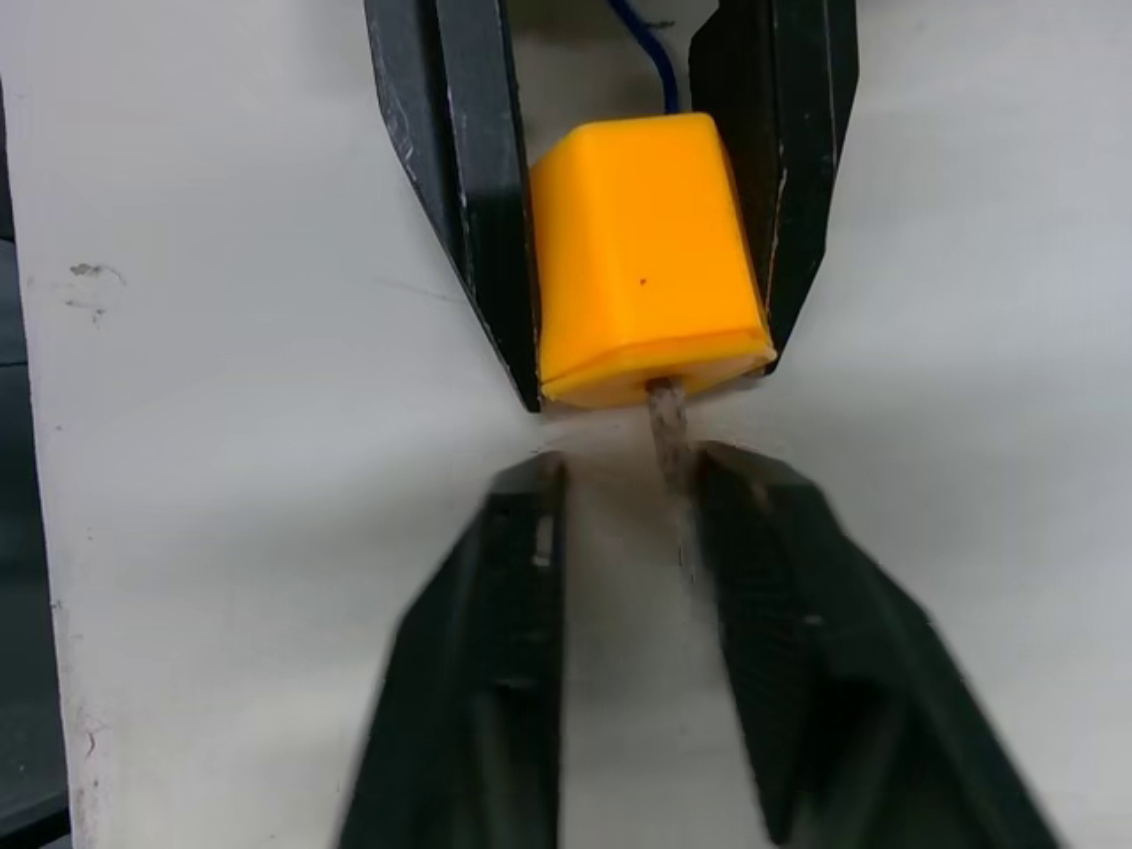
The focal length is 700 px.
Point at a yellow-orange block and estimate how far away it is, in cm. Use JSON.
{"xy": [646, 275], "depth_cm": 8.0}
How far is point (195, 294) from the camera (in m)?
0.102
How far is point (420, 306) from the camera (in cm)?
10.3
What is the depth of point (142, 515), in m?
0.096
